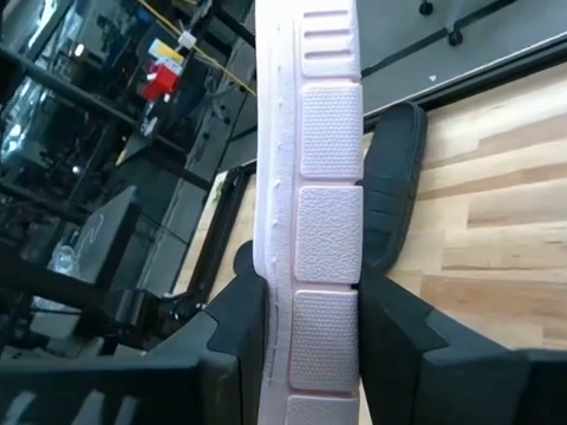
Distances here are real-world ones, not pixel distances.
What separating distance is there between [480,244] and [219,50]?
4.49 metres

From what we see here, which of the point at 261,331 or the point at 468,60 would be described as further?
the point at 468,60

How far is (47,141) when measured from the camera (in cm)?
349.1

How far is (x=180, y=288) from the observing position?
885 mm

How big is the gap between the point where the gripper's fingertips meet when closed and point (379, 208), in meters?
0.36

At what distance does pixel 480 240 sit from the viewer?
39.9 centimetres

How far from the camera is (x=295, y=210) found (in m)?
0.09

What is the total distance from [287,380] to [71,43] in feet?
13.41

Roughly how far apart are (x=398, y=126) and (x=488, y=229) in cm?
18.7

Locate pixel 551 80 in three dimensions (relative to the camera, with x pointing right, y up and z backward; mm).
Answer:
(287, 142, -418)

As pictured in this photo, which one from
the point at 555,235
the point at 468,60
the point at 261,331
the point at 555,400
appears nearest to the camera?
the point at 555,400

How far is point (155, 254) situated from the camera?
3545 millimetres

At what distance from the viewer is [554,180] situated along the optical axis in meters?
0.37

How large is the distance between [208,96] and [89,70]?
126.6 cm

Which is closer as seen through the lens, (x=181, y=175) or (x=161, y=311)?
(x=161, y=311)

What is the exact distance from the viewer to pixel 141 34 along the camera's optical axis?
3.62 metres

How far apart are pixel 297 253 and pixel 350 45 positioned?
0.05 meters

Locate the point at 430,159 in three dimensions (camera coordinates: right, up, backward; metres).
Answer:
(0.187, 0.067, -0.494)

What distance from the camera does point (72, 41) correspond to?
336.6 centimetres

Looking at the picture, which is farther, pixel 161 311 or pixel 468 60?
pixel 468 60

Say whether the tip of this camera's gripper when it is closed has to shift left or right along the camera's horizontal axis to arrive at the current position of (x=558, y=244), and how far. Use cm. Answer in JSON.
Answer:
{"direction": "right", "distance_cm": 23.5}

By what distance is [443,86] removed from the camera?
511 mm

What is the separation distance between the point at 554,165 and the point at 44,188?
4.05 m

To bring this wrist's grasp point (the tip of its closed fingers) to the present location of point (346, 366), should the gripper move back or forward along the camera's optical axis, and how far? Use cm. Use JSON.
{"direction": "back", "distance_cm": 2.1}

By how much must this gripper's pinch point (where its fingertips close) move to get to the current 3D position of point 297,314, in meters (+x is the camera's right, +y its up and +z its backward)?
(-0.004, -0.005, 0.019)

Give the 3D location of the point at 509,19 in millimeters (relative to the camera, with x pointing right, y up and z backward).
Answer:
(1003, 858, -1724)

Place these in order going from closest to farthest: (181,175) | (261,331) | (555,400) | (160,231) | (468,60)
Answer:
(555,400) → (261,331) → (468,60) → (181,175) → (160,231)
